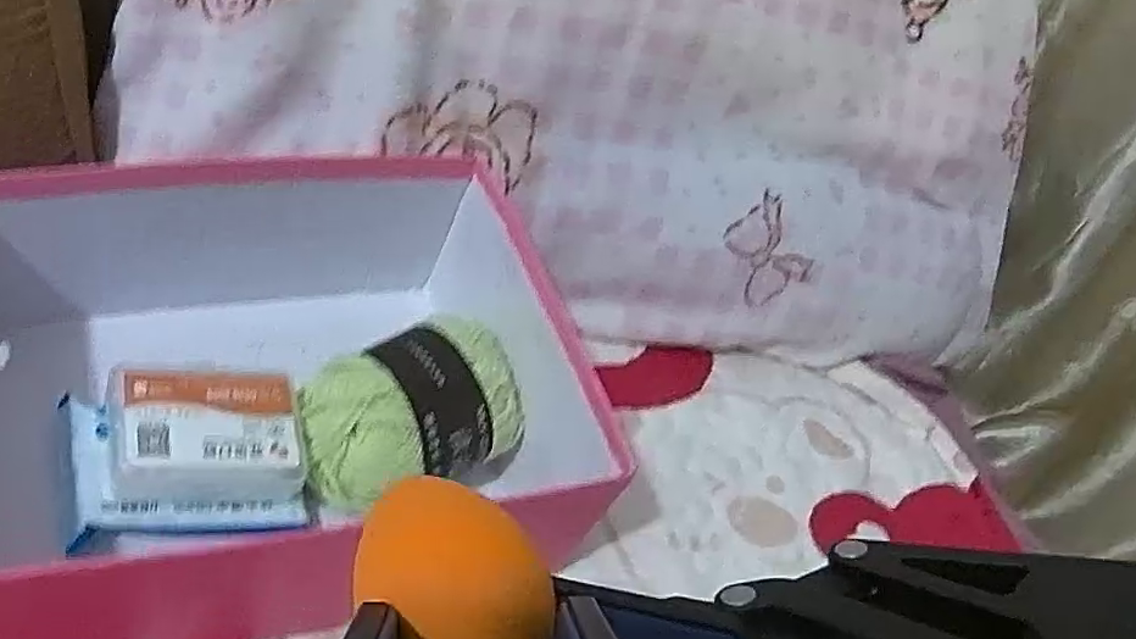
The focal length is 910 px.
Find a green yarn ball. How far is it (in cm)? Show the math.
Position in the image: (399, 417)
Edges: (302, 445), (516, 381)
Apparent span = √((516 - 302)² + (445 - 381)²) = 223 px
Real span ≈ 11.0 cm
Distance from the camera = focal length × real span / apparent span = 910 × 11.0 / 223 = 44.9 cm
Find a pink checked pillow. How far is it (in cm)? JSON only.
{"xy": [584, 28], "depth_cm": 47.1}
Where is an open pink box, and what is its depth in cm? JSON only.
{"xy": [267, 607], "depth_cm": 36.9}
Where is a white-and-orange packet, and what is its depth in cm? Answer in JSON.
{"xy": [202, 418], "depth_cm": 39.8}
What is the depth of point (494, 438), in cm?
44.9
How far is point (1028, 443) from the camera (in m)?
0.87
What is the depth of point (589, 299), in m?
0.57
